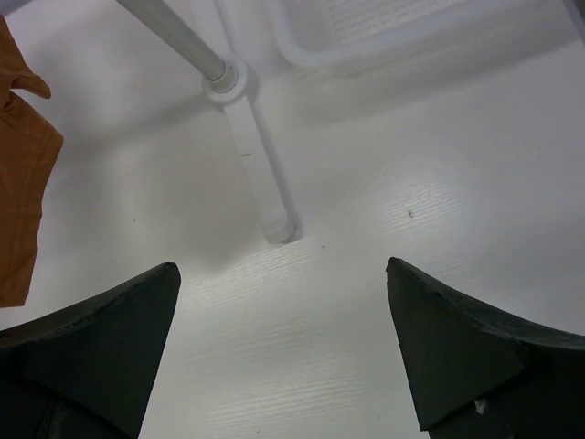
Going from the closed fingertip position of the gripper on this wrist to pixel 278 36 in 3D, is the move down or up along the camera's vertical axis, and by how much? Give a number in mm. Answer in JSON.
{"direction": "up", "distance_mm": 175}

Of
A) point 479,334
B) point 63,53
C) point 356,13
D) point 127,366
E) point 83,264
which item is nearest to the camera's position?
point 479,334

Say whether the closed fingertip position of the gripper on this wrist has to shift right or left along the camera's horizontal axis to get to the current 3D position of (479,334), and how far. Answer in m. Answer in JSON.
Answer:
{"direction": "right", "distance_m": 0.044}

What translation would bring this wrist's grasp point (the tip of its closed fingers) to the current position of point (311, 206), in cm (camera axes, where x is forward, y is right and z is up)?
(22.9, 2.3, 3.6)

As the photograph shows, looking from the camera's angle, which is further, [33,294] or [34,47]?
[34,47]

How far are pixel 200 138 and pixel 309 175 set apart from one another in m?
0.136

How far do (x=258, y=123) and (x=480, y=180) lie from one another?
0.232 meters

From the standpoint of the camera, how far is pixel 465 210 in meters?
0.342

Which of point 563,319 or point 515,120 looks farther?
point 515,120

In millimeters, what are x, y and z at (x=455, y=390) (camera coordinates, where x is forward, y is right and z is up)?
(87, 39, -41)

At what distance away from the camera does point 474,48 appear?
35.4cm

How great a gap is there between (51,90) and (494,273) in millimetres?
571

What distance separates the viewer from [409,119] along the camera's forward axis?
1.189ft

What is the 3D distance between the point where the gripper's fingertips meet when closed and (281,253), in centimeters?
23.2

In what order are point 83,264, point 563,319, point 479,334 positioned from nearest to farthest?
point 479,334
point 563,319
point 83,264

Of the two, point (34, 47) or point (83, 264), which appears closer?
point (83, 264)

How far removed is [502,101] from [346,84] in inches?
5.99

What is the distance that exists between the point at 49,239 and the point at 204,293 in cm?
22.4

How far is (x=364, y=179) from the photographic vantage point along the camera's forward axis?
368 mm

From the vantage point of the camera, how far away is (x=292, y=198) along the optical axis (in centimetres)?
38.3

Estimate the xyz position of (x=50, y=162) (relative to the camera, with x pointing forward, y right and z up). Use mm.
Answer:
(343, -234, 58)

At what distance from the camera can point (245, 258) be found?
0.389 m

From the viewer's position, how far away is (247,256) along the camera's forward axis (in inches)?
15.31

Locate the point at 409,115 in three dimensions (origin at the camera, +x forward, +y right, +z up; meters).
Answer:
(0.363, 0.116, 0.107)

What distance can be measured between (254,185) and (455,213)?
20.1cm

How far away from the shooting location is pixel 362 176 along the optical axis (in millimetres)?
368

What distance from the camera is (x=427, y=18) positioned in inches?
10.46
